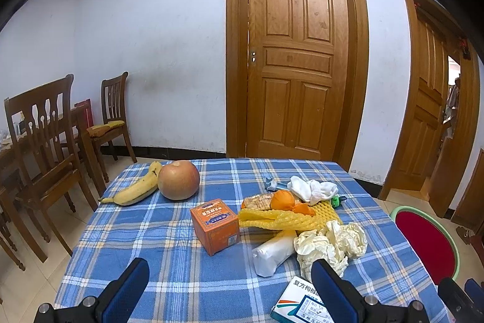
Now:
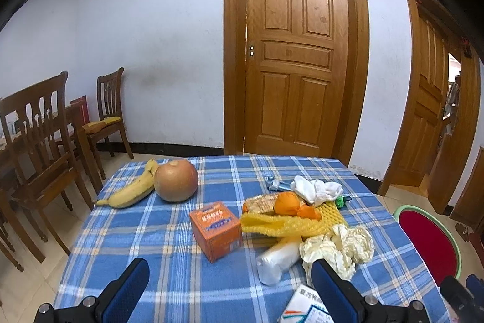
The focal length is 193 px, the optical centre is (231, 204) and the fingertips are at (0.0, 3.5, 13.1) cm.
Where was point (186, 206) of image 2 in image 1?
[188, 204]
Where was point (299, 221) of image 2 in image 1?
[292, 215]
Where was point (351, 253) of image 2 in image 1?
[344, 248]
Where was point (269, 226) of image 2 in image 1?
[264, 221]
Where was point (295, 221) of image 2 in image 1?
[288, 215]
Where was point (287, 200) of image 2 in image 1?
[282, 197]
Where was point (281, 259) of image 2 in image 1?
[276, 251]
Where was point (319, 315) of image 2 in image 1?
[312, 305]
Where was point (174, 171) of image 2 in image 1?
[177, 171]
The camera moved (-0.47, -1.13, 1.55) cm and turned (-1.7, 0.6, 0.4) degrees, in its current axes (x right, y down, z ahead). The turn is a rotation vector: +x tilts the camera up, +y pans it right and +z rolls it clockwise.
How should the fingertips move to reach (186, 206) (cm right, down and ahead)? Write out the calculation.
Match in image 1: (188, 204)
Lens distortion: small
Without the rotation = (188, 204) rotated by (1.7, -0.6, -0.4) degrees = (186, 199)
Disparity in y = 199 - 206 = -7 px, too small to triangulate
Depth ≈ 29.7 cm
Right of the camera = (x - centre x) × depth / focal length = (186 - 231) × 29.7 / 193 = -6.9 cm
Down from the camera = (y - centre y) × depth / focal length = (206 - 204) × 29.7 / 193 = 0.3 cm
Offset = (right, down, depth) - fingertips = (-6.9, 0.3, 29.7) - (0.0, 3.5, 13.1) = (-6.9, -3.2, 16.6) cm
Between the fingers? no
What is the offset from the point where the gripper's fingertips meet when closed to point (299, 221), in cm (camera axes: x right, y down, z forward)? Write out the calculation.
Match in image 1: (292, 215)
Lens distortion: too large to triangulate
Depth ≈ 18.4 cm
Right of the camera ≈ 6.8 cm
Down from the camera ≈ 1.8 cm
Offset = (right, down, depth) - fingertips = (6.8, 1.8, 18.4) - (0.0, 3.5, 13.1) = (6.8, -1.7, 5.3) cm
Between the fingers? no
